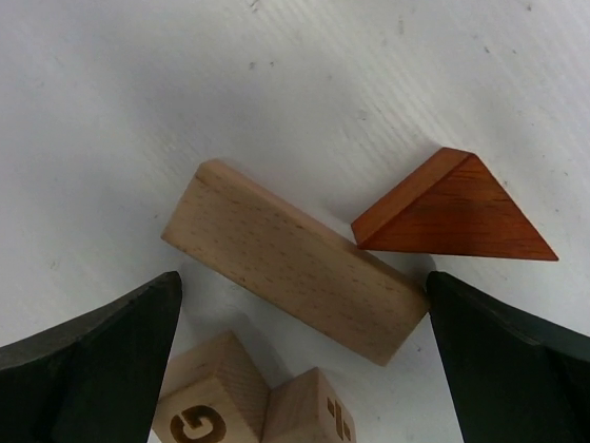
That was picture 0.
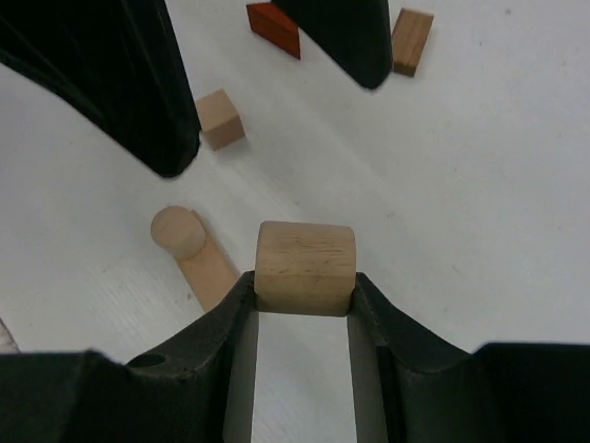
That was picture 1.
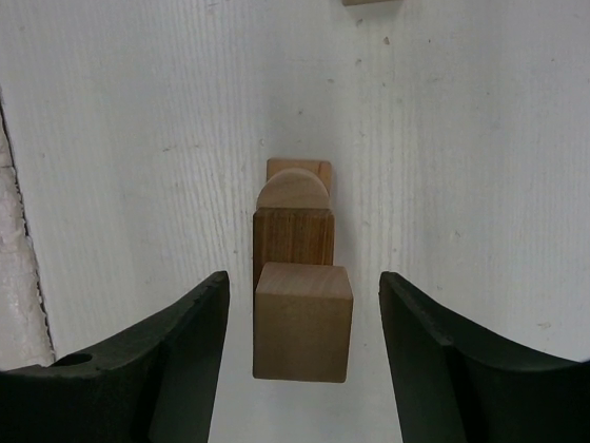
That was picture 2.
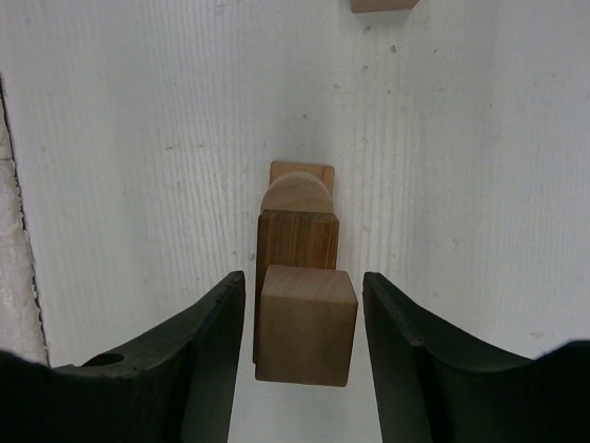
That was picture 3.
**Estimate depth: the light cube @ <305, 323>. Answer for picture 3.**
12.7 centimeters

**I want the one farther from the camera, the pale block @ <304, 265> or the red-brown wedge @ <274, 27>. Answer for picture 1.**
The red-brown wedge

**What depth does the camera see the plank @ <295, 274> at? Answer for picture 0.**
13.3 centimeters

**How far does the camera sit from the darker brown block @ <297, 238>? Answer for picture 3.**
15.2 centimeters

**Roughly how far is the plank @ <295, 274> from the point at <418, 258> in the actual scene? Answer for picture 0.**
4.5 centimeters

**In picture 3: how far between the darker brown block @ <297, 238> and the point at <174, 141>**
8.9 centimeters

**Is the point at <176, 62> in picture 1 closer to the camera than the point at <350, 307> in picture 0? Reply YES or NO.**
YES

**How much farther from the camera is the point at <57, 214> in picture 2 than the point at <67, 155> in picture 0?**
6.6 centimeters

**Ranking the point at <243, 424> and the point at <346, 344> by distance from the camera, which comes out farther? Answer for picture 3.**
The point at <243, 424>

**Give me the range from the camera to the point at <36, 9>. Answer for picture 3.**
19.1 centimeters

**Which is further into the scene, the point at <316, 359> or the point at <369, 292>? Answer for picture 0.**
The point at <316, 359>

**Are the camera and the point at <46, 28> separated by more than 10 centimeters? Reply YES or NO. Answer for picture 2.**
YES

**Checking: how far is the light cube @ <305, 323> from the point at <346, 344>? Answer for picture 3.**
1.4 centimeters

